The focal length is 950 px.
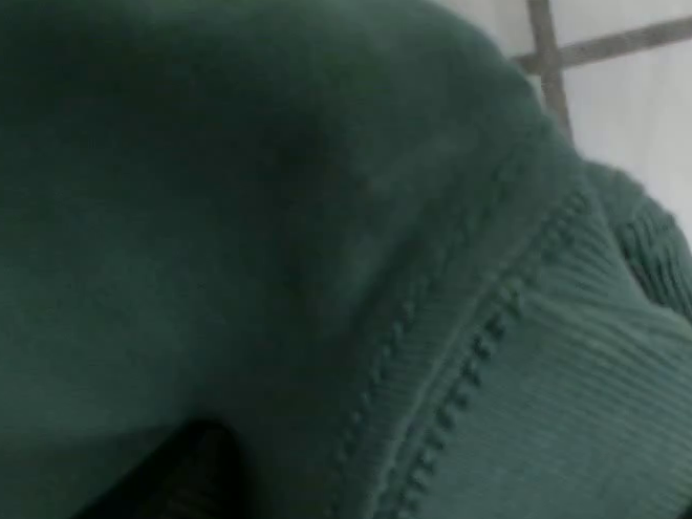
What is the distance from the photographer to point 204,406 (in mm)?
117

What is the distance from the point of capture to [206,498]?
10.6cm

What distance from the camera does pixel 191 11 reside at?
0.11 m

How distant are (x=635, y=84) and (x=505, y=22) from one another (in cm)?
2.1

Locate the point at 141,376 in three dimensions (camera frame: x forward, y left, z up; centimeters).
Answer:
(12.0, 2.5, -1.4)

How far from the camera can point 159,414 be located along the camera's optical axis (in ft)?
0.40

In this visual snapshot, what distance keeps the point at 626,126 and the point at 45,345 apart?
0.273ft

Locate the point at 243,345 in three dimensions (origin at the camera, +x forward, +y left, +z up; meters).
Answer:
(0.112, 0.012, -0.010)

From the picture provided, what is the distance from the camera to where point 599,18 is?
13.1cm

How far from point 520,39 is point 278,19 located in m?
0.04

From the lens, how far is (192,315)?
11.5 centimetres

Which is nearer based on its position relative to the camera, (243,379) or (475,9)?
(243,379)

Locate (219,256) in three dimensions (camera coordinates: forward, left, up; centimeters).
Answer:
(11.3, 1.4, 0.0)

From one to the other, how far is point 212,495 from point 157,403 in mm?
17

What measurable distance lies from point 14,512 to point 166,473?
0.04 meters

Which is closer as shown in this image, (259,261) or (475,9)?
(259,261)

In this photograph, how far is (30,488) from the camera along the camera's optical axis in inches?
5.08

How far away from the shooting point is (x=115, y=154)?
115 millimetres

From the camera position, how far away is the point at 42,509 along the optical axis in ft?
0.42
